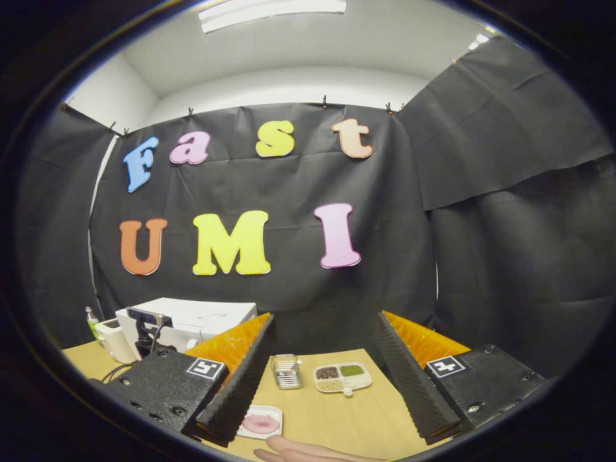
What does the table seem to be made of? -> Light-coloured wood
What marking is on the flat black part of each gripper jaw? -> Each one has a square black-and-white marker on it.
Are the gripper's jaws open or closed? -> The gripper is open, with a wide gap between its jaws.
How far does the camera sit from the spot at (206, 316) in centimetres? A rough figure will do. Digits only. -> 51
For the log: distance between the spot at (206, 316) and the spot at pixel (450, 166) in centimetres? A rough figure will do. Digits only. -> 108
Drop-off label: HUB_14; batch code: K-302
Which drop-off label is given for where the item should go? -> HUB_14
